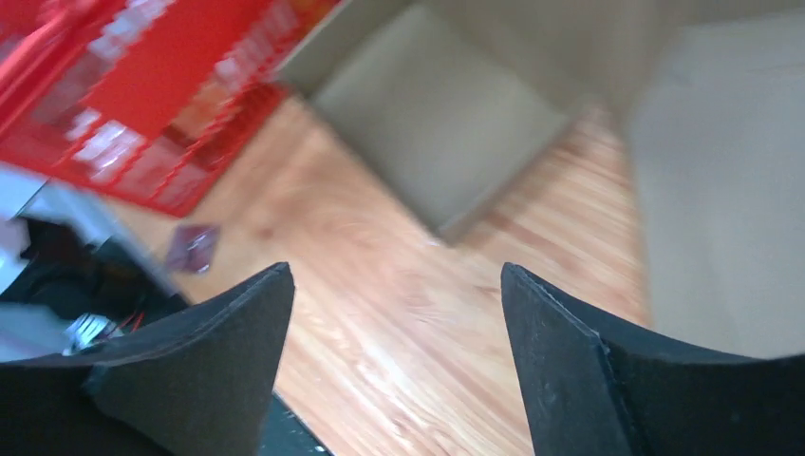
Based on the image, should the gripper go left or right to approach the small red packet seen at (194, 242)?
left
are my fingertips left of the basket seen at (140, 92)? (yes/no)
no
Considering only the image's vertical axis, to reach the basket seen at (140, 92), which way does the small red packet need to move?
up
